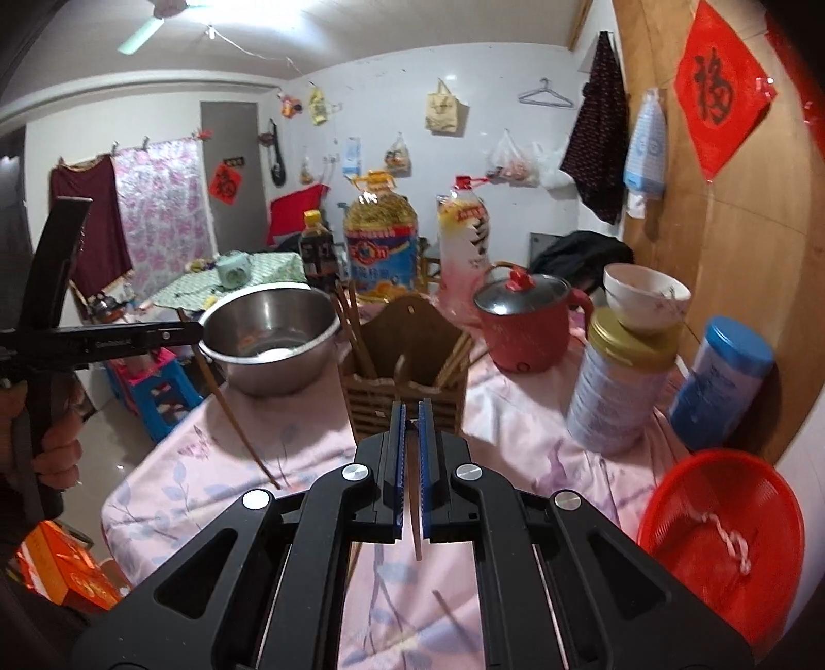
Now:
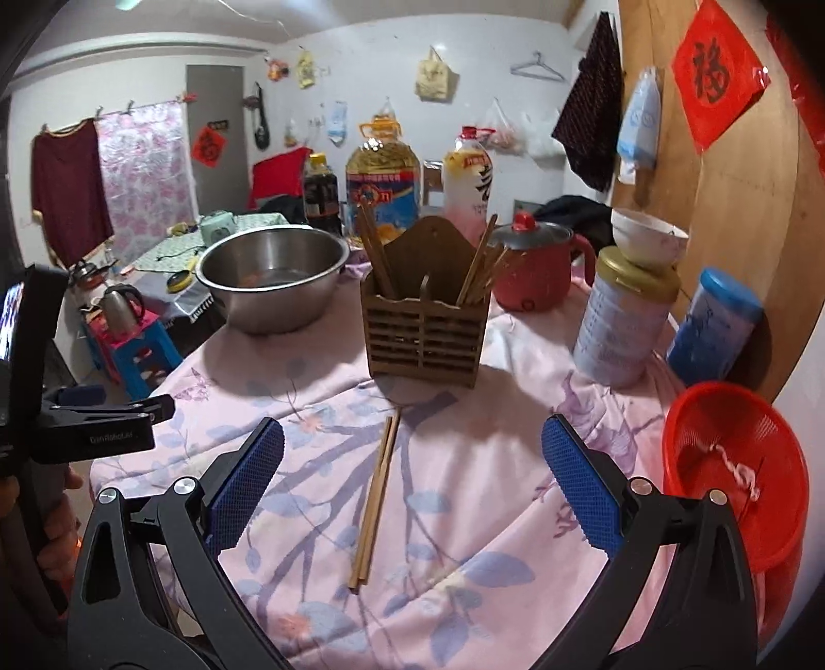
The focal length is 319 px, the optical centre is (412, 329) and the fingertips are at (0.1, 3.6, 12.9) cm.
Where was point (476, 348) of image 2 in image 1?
[454, 426]
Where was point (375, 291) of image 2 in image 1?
[354, 370]
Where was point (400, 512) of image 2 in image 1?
[369, 579]
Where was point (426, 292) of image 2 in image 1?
[401, 374]
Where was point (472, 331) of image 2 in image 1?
[448, 411]
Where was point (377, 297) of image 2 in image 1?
[354, 378]
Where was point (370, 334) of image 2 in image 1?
[351, 409]
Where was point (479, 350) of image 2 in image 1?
[457, 427]
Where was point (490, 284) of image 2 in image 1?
[466, 364]
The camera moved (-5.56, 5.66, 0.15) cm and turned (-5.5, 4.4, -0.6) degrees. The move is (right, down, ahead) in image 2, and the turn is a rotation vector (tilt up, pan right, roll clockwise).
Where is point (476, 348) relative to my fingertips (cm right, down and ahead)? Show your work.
In image 1: (454, 426)
Lens distortion: small
Corrected for the turn = (454, 426) rotated by (5.5, -4.4, 0.6) degrees = (428, 393)
Shift in x = 428 − 476 = -48 px
Pixels from centre = 428 − 412 = 16 px
Depth = (focal length × move right − pixels from centre × move ahead) ÷ shift = (319 × (-5.56) − 16 × 0.15) ÷ (-48) = (-1773.64 − 2.4) ÷ (-48) = -1776.04 ÷ (-48) = 37.0 cm
Right of the camera = (x − centre x) × depth ÷ focal length = (476 − 412) × 37.0 ÷ 319 = 7.4 cm
Down from the camera = (y − centre y) × depth ÷ focal length = (348 − 329) × 37.0 ÷ 319 = 2.2 cm
Offset = (right, down, depth) − fingertips = (7.4, 2.2, 37.0) − (0.1, 3.6, 12.9) = (7.3, -1.4, 24.1) cm
Is that point where the fingertips would close? no
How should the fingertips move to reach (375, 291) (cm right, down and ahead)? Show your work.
In image 1: (354, 370)
Lens distortion: small
Corrected for the turn = (354, 370) rotated by (5.5, -4.4, 0.6) degrees = (329, 339)
Shift in y = 339 − 291 = 48 px
Pixels from centre = 339 − 329 = 10 px
Depth = (focal length × move down − pixels from centre × move ahead) ÷ shift = (319 × 5.66 − 10 × 0.15) ÷ 48 = (1805.54 − 1.5) ÷ 48 = 1804.04 ÷ 48 = 37.6 cm
Right of the camera = (x − centre x) × depth ÷ focal length = (375 − 412) × 37.6 ÷ 319 = -4.4 cm
Down from the camera = (y − centre y) × depth ÷ focal length = (291 − 329) × 37.6 ÷ 319 = -4.5 cm
Offset = (right, down, depth) − fingertips = (-4.4, -4.5, 37.6) − (0.1, 3.6, 12.9) = (-4.5, -8.1, 24.7) cm
Is that point where the fingertips would close? no
